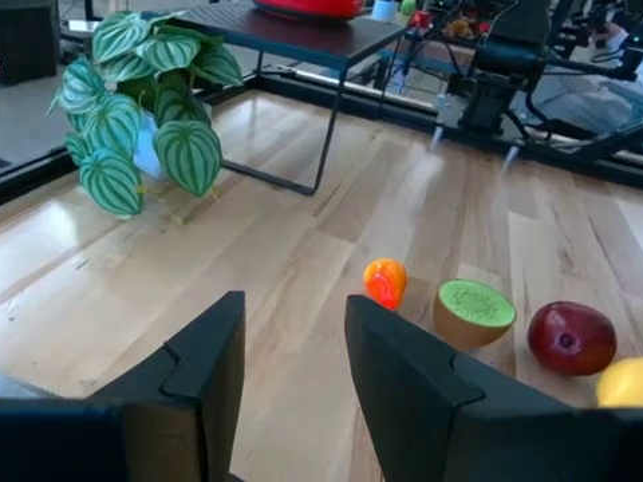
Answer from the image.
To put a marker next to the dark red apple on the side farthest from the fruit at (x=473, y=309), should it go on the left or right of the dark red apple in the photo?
Right.
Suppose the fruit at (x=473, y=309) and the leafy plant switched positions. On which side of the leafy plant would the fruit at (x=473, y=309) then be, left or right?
Left.
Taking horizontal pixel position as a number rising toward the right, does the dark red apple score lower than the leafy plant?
No.
